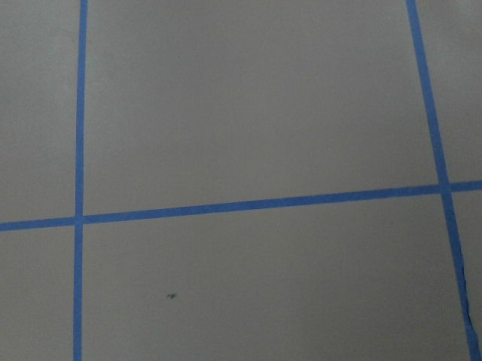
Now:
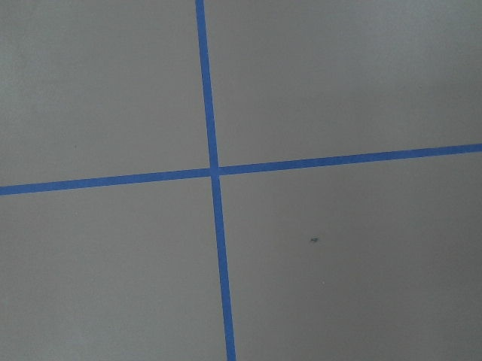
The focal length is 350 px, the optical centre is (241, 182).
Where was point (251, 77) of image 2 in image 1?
[121, 126]
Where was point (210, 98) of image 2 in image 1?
[81, 148]
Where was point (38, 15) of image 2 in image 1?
out of view
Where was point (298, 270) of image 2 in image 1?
[153, 329]
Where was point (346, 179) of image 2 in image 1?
[210, 230]
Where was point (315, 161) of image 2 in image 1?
[179, 210]
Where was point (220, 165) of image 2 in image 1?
[84, 213]
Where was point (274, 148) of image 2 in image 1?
[138, 197]
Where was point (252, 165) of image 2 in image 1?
[115, 214]
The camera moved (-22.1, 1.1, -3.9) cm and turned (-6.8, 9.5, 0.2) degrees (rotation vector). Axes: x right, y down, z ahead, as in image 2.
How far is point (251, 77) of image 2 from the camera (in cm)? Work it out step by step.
In image 1: (121, 126)
Lens distortion: small
With the camera's turn undone = (121, 126) rotated by (6.8, -9.5, -0.2) degrees = (47, 77)
Parallax in x = 47 - 251 = -204 px
Pixels from centre = 47 - 241 = -194 px
Depth = (focal length * move right - pixels from centre * move ahead) / parallax = (350 * (-22.1) - (-194) * (-3.9)) / (-204) = (-7735 - 756.6) / (-204) = -8491.6 / (-204) = 41.6 cm
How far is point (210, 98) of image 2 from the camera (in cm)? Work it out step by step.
In image 1: (81, 148)
Lens distortion: small
With the camera's turn undone = (81, 148) rotated by (6.8, -9.5, -0.2) degrees = (0, 100)
Parallax in x = 0 - 210 = -210 px
Pixels from centre = 0 - 241 = -241 px
Depth = (focal length * move right - pixels from centre * move ahead) / parallax = (350 * (-22.1) - (-241) * (-3.9)) / (-210) = (-7735 - 939.9) / (-210) = -8674.9 / (-210) = 41.3 cm
